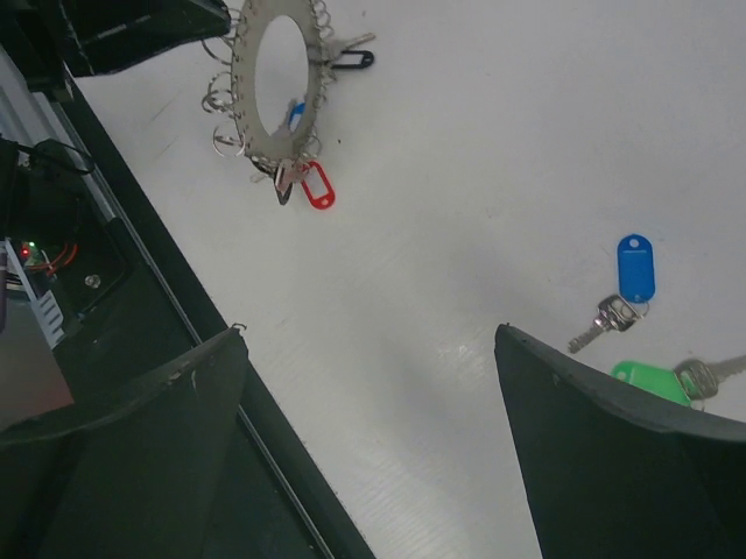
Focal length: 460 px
Operator: In the camera's view, which direction should the gripper travel to reach the blue tag at x=635, y=249, right or left?
Robot: right
Operator: Looking through the wrist camera, on which side of the gripper would you not find the blue tag at x=635, y=249: right or left?
Robot: left
Operator: To tow the green-tagged key at x=659, y=381 toward the nearer side edge of the picture, do you pull it left?
Robot: no
Operator: If a curtain were drawn across the photo starting from the left edge, would the green-tagged key at x=659, y=381 be hidden before the centre is?
Robot: no
